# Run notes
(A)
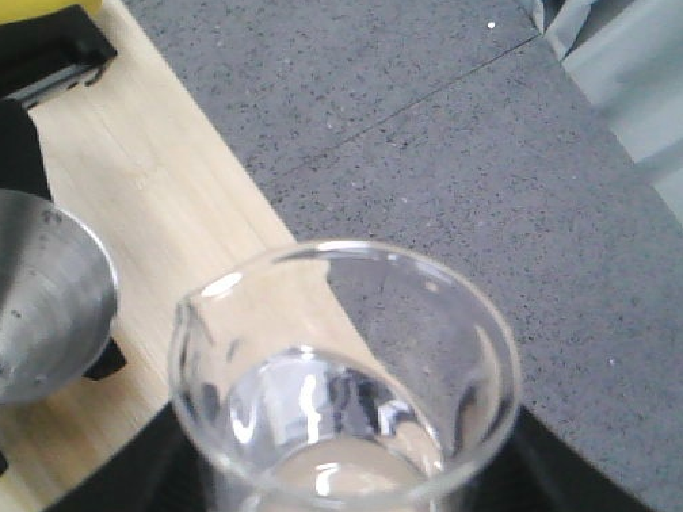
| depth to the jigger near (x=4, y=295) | 14.8 cm |
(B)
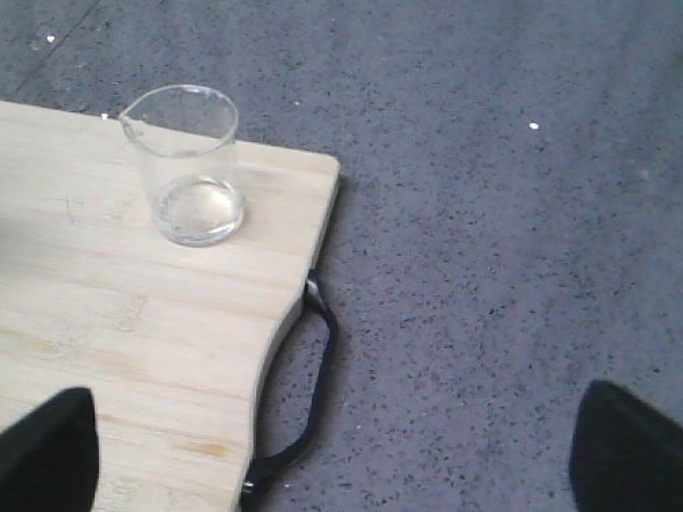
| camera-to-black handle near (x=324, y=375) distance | 28.0 cm |
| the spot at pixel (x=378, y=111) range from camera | 42.6 cm |
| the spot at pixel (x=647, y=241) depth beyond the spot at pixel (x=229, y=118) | 6.7 cm |
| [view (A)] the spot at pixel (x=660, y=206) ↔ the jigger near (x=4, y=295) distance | 50.7 cm |
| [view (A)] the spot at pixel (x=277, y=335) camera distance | 10.7 cm |
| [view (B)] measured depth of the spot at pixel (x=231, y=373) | 27.2 cm |
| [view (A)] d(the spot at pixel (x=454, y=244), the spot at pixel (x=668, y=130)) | 24.2 cm |
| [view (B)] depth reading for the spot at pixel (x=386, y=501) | 25.6 cm |
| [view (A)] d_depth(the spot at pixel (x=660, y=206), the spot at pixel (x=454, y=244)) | 12.3 cm |
